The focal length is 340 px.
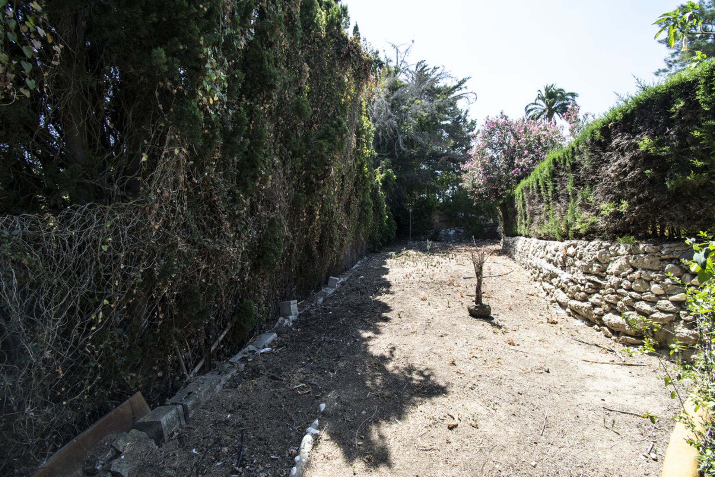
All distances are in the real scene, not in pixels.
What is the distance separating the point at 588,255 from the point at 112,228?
5508 mm

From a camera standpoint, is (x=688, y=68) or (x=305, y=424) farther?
(x=688, y=68)

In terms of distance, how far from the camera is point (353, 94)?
6.93 metres

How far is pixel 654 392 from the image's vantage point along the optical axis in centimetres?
303

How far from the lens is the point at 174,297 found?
8.98 ft

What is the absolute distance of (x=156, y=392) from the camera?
109 inches

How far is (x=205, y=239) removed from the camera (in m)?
2.95

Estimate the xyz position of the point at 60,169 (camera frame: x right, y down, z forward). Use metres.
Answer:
(-2.06, -0.48, 2.32)

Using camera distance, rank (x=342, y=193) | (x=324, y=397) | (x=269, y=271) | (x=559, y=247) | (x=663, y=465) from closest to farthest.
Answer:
(x=663, y=465) < (x=324, y=397) < (x=269, y=271) < (x=559, y=247) < (x=342, y=193)

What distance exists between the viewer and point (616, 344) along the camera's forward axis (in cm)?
408

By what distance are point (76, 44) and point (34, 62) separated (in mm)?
300

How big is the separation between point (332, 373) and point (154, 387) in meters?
1.58

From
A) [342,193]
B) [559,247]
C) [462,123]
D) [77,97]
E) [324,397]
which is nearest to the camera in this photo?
[77,97]

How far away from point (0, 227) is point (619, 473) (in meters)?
3.92

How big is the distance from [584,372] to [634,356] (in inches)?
31.6

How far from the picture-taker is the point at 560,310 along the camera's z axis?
547 centimetres

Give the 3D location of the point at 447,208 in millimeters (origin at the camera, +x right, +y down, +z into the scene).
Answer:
(4904, -1621, 18359)

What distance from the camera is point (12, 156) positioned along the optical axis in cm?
207

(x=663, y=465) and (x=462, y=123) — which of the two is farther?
(x=462, y=123)

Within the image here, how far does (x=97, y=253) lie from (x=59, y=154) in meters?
0.85

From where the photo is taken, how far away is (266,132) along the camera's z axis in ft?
11.9

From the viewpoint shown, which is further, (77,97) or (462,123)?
(462,123)

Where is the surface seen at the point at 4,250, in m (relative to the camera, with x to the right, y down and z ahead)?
(-1.79, 0.06, 1.70)
